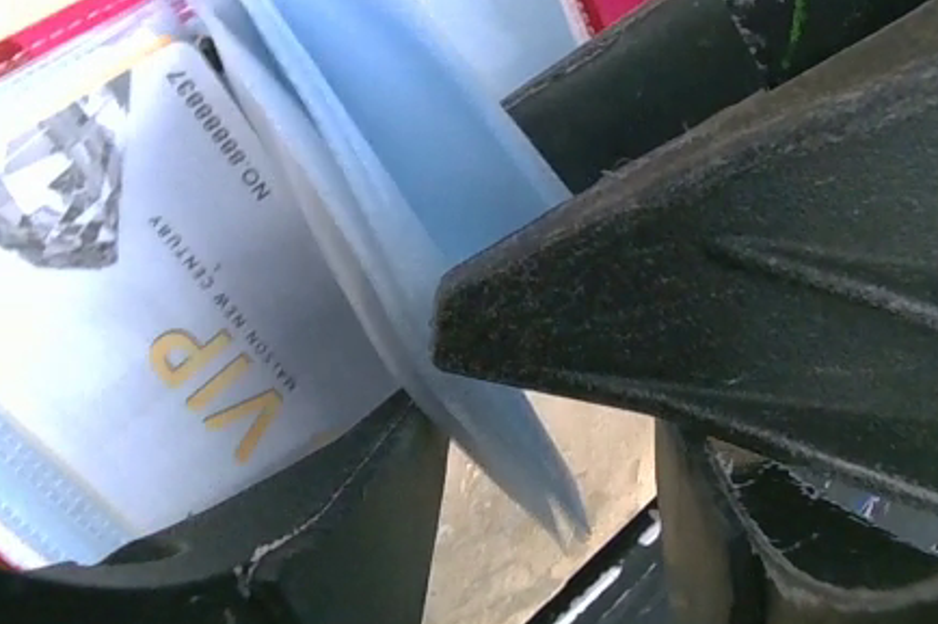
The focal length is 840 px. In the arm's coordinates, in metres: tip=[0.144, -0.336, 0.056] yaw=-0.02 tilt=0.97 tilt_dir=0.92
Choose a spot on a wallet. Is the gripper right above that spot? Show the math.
Wallet: at (189, 199)
Where the gripper would land: (550, 390)
Error right in the picture ≈ -0.050 m
Error up in the picture ≈ 0.034 m
Picture right, in the arm's axes = (cos(yaw), sin(yaw)) = (cos(-0.02), sin(-0.02)) = (1.000, -0.020)
Picture up, in the arm's axes = (-sin(yaw), cos(yaw)) = (0.020, 1.000)
Move = error right × picture right + error up × picture up = -0.050 × (1.000, -0.020) + 0.034 × (0.020, 1.000) = (-0.049, 0.035) m
Goal = tip + move = (0.144, -0.336) + (-0.049, 0.035) = (0.095, -0.301) m
Distance to move = √((-0.049)² + 0.035²) = 0.060 m
Lined up (within 0.02 m)? 0.060 ≥ 0.02, so no
